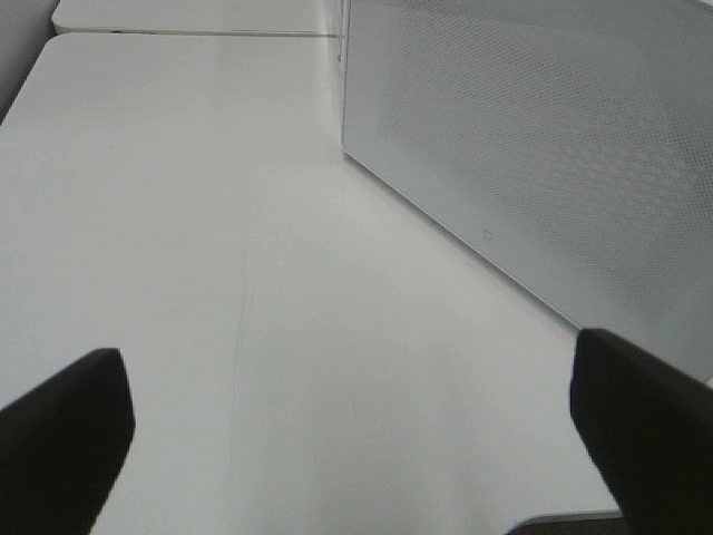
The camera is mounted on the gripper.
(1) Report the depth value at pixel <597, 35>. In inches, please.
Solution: 12.0 inches
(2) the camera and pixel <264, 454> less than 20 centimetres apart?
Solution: no
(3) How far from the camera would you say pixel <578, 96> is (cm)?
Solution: 33.0 centimetres
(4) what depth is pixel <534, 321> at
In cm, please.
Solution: 44.0 centimetres
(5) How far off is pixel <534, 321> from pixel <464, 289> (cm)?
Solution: 6.0 centimetres
